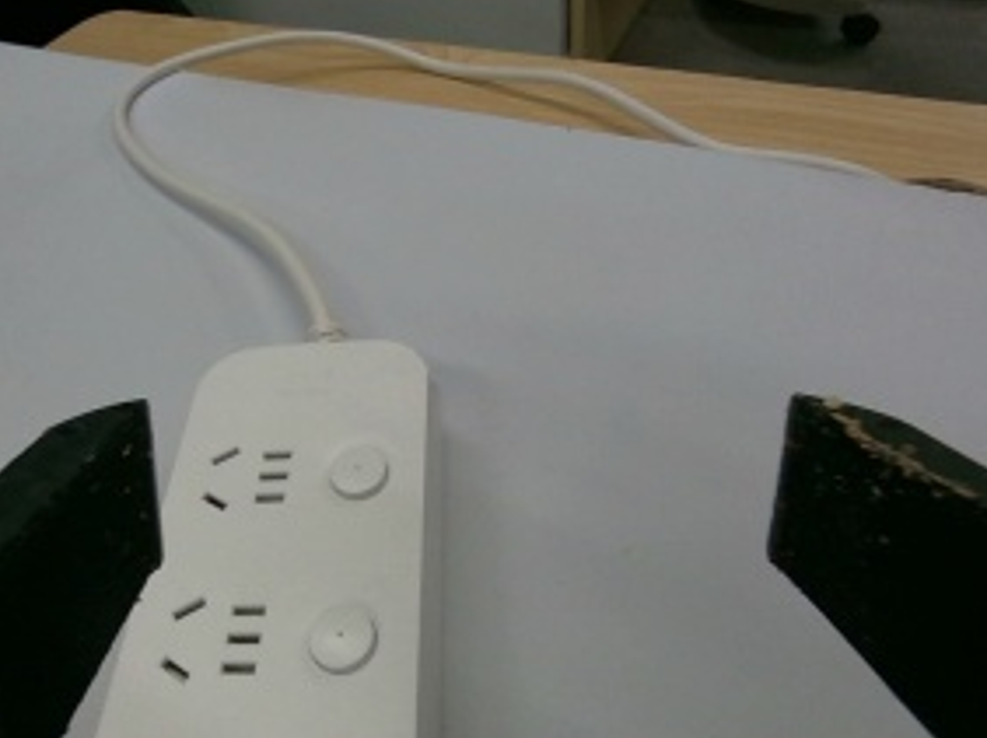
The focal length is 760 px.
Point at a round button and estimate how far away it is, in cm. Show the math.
Pixel: (344, 631)
Endpoints: (309, 640), (376, 640)
Apparent size = 376 - 309 = 67 px
True size: about 1.4 cm
Distance from the camera = focal length * true size / apparent size = 760 * 1.4 / 67 = 15.9 cm
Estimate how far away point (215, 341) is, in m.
0.267
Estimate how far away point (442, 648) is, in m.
0.181
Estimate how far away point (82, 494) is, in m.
0.074
